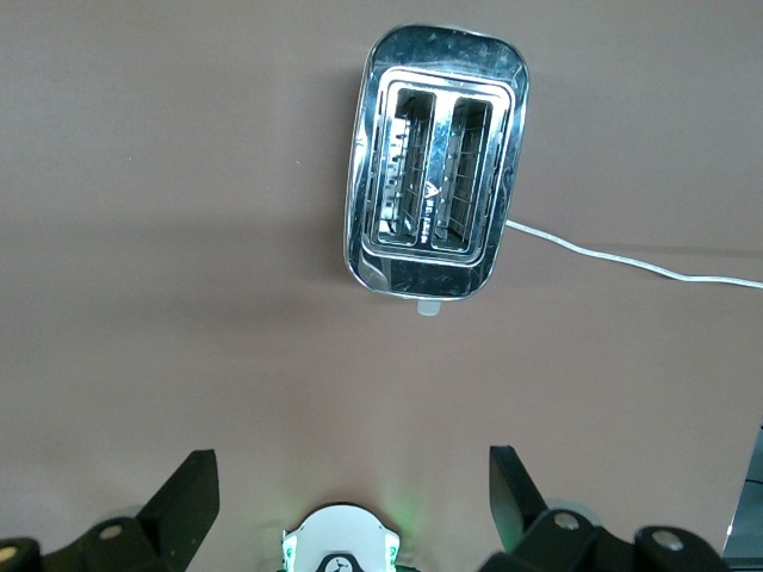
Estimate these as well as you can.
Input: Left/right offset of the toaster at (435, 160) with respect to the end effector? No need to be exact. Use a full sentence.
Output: The left-right offset of the toaster at (435, 160) with respect to the end effector is 0.06 m to the right.
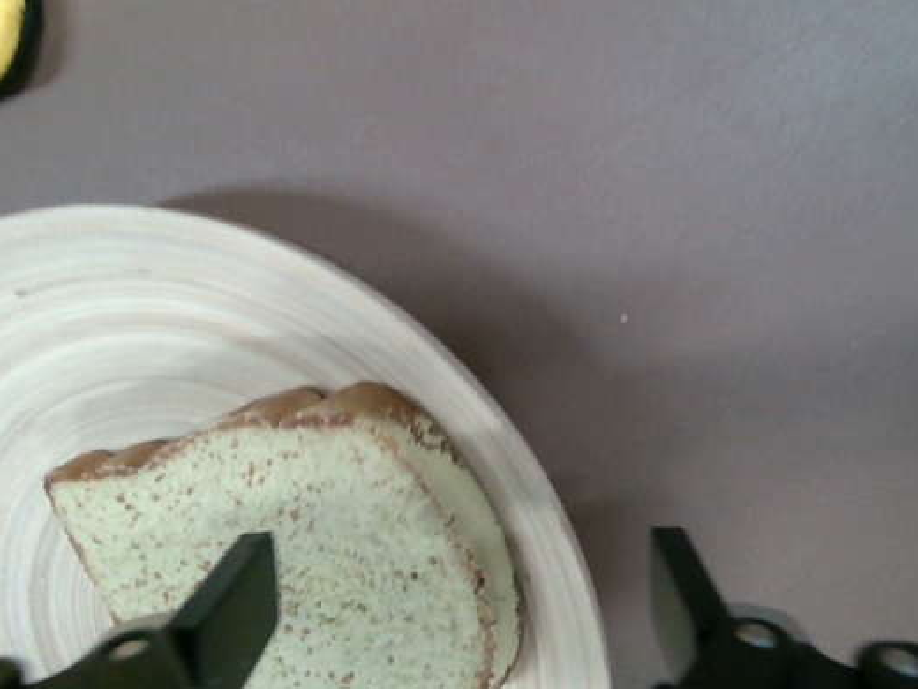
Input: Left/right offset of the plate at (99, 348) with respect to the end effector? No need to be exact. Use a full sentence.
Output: The left-right offset of the plate at (99, 348) with respect to the end effector is 0.12 m to the left.
